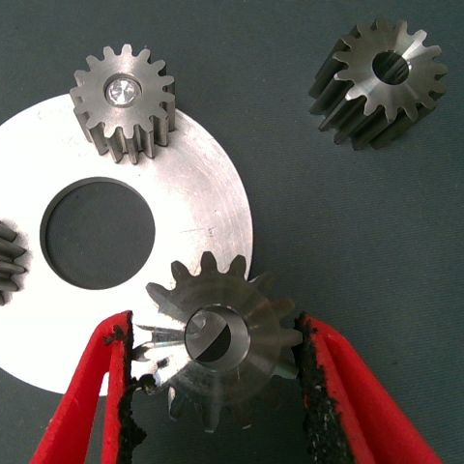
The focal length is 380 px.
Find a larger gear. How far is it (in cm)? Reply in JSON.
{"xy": [219, 337], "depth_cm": 14.6}
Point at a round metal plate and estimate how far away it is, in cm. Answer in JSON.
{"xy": [39, 157], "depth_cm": 17.2}
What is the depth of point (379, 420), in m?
0.068
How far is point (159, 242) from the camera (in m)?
0.168
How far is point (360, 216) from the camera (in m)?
0.182
